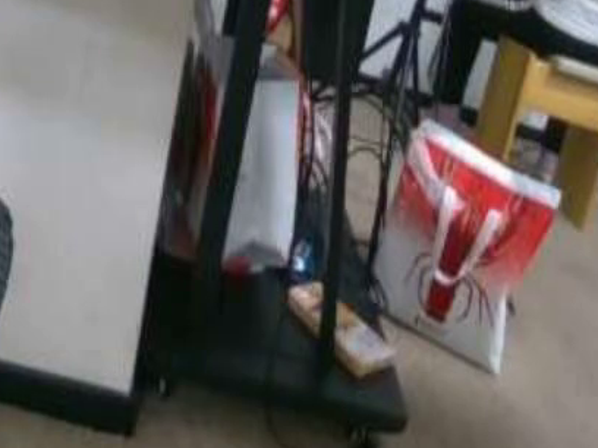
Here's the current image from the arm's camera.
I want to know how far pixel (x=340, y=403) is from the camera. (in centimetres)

Looks like 107.6 centimeters.

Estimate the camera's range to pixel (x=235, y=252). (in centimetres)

About 115.2 centimeters from the camera.

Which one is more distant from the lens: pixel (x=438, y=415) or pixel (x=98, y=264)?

Pixel (x=438, y=415), I'd say.

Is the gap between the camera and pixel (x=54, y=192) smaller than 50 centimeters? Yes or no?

No

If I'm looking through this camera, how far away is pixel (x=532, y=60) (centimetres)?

It's about 215.7 centimeters away.

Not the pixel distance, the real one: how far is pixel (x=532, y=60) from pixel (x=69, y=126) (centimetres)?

About 165.9 centimeters.

